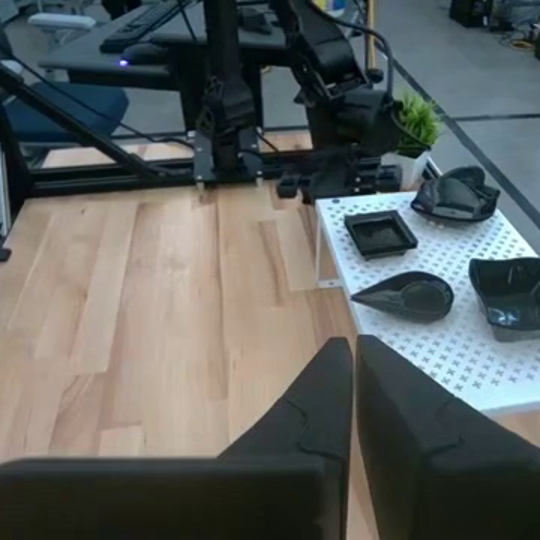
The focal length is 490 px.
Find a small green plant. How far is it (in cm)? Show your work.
Location: (420, 120)
Edges: (420, 96), (420, 153)
Apparent size = 153 - 96 = 57 px
True size ≈ 9.5 cm
Depth = focal length × true size / apparent size = 490 × 9.5 / 57 = 81.7 cm
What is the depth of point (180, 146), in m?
0.992
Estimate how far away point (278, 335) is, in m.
0.615
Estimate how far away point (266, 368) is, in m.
0.577
